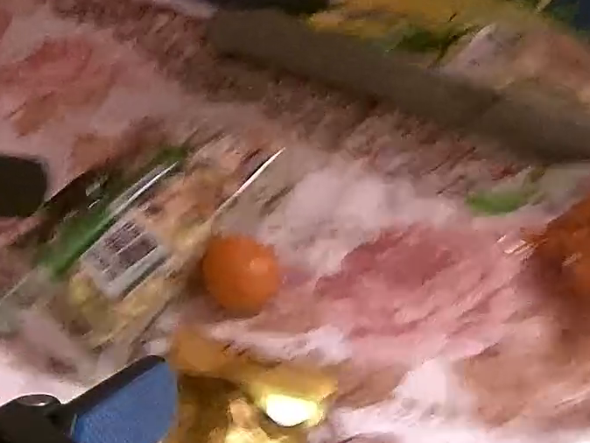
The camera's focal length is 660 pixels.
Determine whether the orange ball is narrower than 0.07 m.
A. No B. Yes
B
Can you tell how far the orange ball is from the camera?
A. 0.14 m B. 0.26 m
B
